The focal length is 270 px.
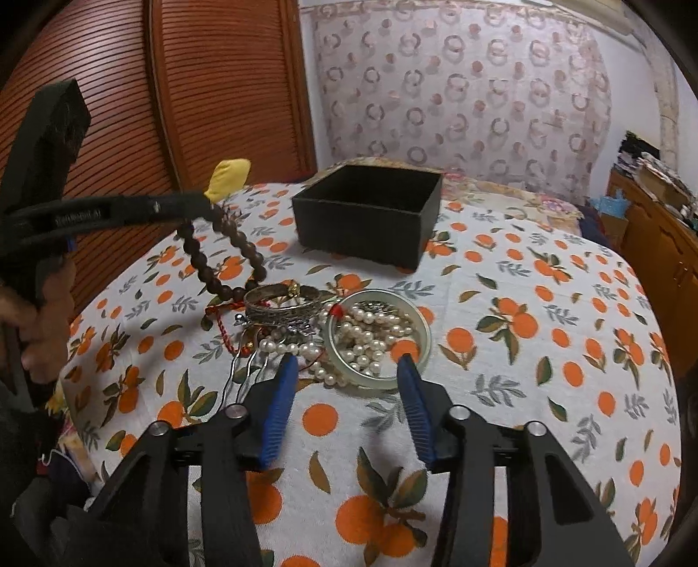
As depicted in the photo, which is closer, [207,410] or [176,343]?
[207,410]

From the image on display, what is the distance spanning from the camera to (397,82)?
1.53m

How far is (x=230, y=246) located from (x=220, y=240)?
0.03 metres

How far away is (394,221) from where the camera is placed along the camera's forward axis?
21.5cm

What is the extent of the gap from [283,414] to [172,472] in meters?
0.05

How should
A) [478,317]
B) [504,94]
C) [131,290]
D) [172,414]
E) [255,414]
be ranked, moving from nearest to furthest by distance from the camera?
[255,414] < [172,414] < [478,317] < [131,290] < [504,94]

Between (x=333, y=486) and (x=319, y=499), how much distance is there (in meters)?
0.01

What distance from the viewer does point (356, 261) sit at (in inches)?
10.19

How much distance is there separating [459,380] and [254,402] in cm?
12.7

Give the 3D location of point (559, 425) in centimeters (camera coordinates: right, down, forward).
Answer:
(13.5, 8.3, 11.6)

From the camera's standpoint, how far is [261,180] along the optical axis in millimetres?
1071

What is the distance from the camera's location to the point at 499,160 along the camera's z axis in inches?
62.54

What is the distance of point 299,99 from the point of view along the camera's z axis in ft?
3.54

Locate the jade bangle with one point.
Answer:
[421,324]

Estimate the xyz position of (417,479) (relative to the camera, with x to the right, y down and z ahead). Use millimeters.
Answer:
(37, 97, 113)

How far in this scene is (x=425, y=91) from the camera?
1.50 metres

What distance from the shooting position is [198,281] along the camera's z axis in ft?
0.85

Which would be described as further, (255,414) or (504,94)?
(504,94)
